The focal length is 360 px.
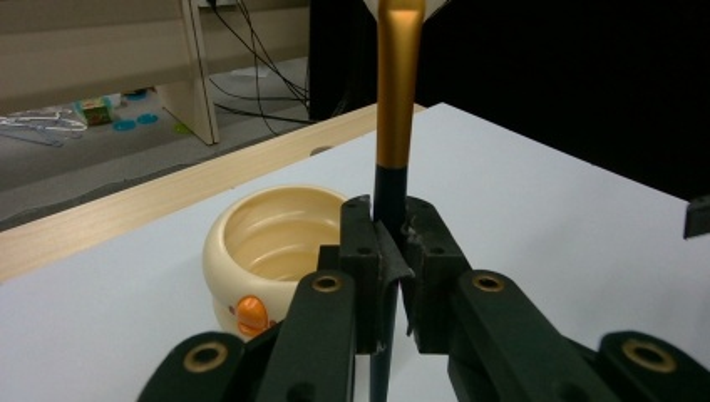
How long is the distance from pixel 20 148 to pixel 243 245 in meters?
1.967

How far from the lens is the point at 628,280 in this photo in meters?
0.328

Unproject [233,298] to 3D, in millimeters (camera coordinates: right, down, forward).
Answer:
(-60, 48, 178)

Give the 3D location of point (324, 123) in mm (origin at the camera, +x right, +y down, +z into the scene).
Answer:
(-49, -125, 579)

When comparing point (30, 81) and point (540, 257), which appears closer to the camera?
point (540, 257)

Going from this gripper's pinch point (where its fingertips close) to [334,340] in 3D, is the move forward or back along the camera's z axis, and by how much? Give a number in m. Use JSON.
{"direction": "back", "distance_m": 0.059}

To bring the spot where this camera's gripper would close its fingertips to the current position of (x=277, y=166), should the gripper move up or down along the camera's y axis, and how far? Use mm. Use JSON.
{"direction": "up", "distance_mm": 53}

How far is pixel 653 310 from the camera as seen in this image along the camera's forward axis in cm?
30.4

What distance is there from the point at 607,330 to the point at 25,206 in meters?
1.731

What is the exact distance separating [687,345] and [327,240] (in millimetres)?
290

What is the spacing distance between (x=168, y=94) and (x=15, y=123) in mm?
724

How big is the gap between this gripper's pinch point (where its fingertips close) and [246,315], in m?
0.097

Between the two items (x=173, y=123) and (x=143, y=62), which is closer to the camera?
(x=143, y=62)

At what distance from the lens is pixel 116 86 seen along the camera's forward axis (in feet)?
4.391

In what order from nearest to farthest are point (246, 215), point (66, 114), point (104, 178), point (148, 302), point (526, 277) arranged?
1. point (246, 215)
2. point (148, 302)
3. point (526, 277)
4. point (104, 178)
5. point (66, 114)

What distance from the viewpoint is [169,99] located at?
5.997 ft

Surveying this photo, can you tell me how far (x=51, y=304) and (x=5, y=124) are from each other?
6.894ft

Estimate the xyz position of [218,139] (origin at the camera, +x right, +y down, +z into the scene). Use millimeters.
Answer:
(-650, -293, 1727)

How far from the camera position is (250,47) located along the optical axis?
159.3cm

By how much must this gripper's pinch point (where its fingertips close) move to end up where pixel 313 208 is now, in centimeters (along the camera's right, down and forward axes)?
(-3.7, -0.3, 13.3)

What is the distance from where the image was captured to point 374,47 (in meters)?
1.310

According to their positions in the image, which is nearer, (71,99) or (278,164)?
(278,164)

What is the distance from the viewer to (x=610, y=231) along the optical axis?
37.9 cm

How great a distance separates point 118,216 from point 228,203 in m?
0.118

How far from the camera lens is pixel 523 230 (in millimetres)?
374

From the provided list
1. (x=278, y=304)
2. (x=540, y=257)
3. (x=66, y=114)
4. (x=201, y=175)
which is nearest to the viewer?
(x=278, y=304)

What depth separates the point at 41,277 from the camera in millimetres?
289
